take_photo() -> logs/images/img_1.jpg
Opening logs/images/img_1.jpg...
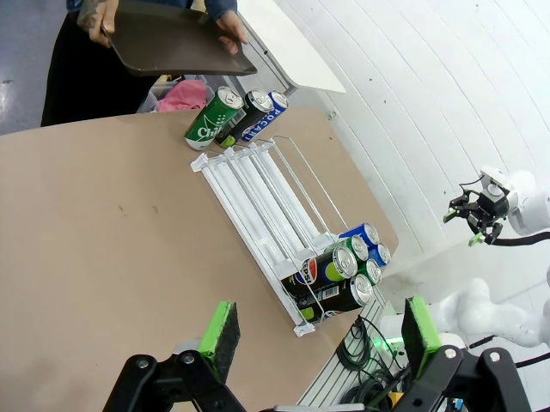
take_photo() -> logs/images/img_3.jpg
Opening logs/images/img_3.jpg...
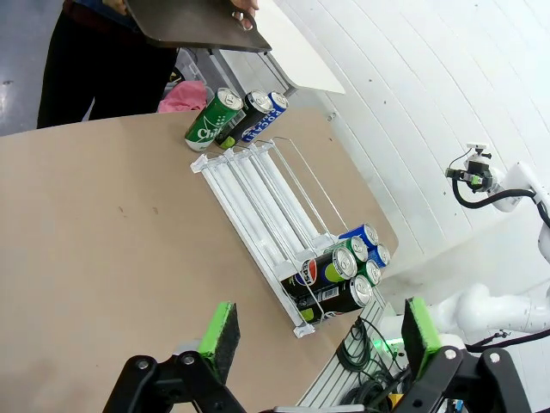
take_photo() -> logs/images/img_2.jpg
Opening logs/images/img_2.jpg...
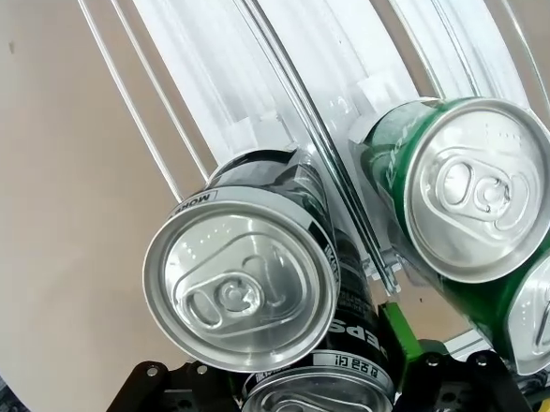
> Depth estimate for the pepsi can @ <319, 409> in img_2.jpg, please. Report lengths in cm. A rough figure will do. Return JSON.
{"estimate_cm": 9}
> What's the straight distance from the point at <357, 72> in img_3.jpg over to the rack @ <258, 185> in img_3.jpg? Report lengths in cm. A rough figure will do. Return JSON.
{"estimate_cm": 139}
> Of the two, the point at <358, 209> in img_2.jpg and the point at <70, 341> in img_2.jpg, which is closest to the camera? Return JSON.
{"estimate": "point at <358, 209> in img_2.jpg"}
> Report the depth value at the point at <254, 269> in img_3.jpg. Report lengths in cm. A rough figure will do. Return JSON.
{"estimate_cm": 55}
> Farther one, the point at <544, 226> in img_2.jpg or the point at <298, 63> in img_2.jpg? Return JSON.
{"estimate": "point at <298, 63> in img_2.jpg"}
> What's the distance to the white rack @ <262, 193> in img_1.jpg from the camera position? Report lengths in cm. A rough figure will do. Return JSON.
{"estimate_cm": 65}
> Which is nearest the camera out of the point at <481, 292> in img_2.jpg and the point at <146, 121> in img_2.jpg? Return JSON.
{"estimate": "point at <481, 292> in img_2.jpg"}
